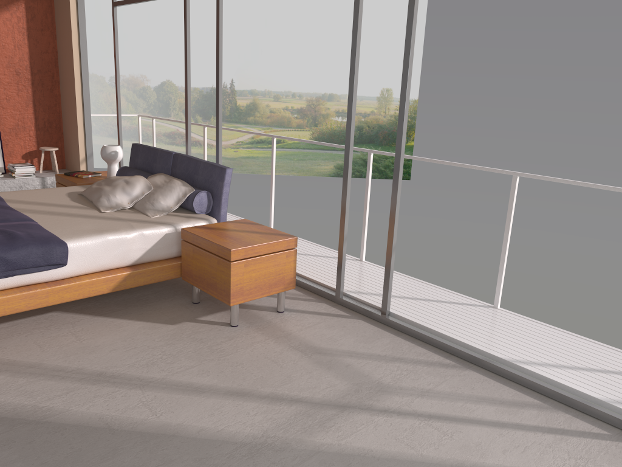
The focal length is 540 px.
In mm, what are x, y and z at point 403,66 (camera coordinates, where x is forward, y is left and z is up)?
(3390, -583, 1049)

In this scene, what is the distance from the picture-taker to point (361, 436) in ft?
8.35

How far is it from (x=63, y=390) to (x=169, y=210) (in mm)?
1713

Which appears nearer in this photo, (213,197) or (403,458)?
(403,458)

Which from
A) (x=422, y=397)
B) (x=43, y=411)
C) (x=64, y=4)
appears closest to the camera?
(x=43, y=411)

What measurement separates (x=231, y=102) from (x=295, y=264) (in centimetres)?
2095

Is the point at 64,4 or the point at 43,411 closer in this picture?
the point at 43,411

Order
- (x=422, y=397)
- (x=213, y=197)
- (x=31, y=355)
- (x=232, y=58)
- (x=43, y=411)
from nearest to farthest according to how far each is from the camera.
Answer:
1. (x=43, y=411)
2. (x=422, y=397)
3. (x=31, y=355)
4. (x=213, y=197)
5. (x=232, y=58)

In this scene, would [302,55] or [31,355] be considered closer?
[31,355]

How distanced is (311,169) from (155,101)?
7.42m

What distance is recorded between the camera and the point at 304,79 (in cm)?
2353

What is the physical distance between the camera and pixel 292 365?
3161 mm

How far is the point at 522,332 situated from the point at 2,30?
7093 millimetres

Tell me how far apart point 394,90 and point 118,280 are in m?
21.9

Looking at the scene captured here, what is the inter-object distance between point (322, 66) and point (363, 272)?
66.5 feet

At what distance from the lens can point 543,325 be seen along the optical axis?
146 inches

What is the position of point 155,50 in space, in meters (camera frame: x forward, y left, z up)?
(22.90, 6.62, 7.79)

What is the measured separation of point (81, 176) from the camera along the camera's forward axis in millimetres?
5545

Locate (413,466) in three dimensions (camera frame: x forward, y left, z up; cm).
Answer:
(236, -45, -102)

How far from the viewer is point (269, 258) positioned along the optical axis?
3.65 meters

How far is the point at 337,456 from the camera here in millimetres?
2396

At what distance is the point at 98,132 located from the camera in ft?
77.7

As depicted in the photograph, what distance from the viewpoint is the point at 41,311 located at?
147 inches
